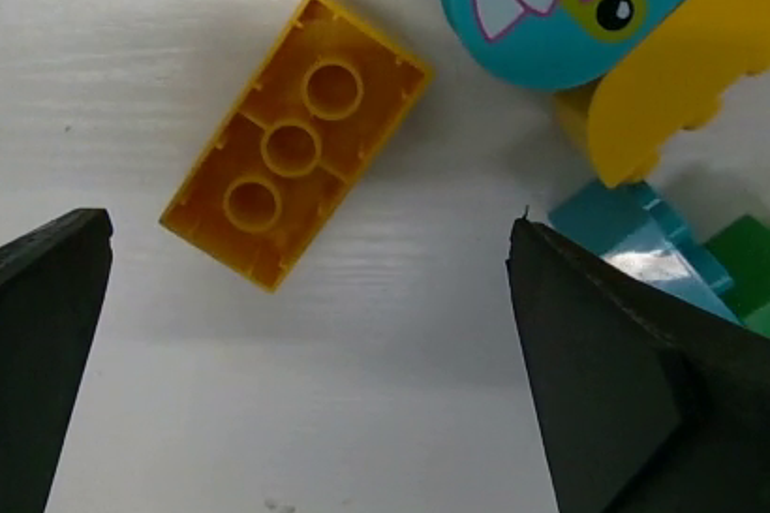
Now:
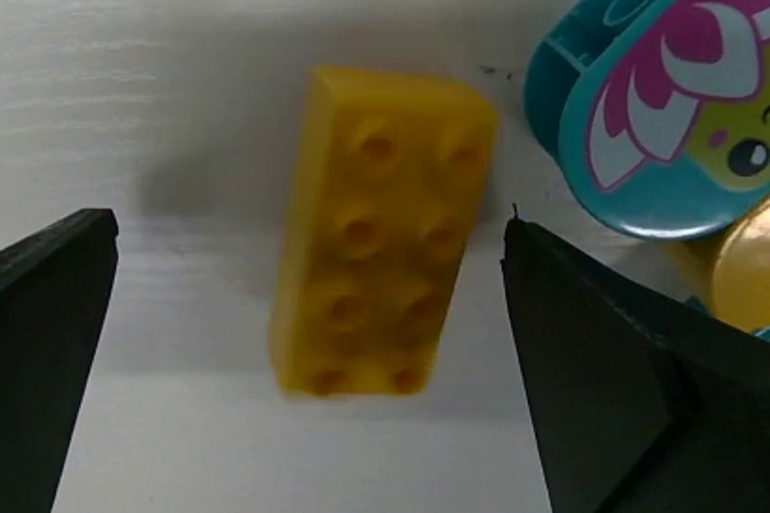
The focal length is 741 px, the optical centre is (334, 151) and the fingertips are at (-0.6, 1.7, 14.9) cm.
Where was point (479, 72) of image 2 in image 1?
out of view
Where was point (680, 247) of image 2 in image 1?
[557, 98]
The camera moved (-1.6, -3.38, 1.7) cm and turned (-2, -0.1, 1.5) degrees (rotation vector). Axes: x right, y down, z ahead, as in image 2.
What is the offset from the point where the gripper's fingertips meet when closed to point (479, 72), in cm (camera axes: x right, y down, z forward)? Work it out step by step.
In image 1: out of view, so can't triangulate
Depth ~ 15.1 cm
Right of the camera = (x - centre x) * depth / focal length = (479 - 334) * 15.1 / 741 = 3.0 cm
Down from the camera = (y - centre y) * depth / focal length = (72 - 151) * 15.1 / 741 = -1.6 cm
Offset = (right, down, depth) - fingertips = (3.0, -1.6, 15.1) - (-0.6, 1.7, 14.9) = (3.6, -3.3, 0.2) cm
Would closing now pinch that exact spot? no
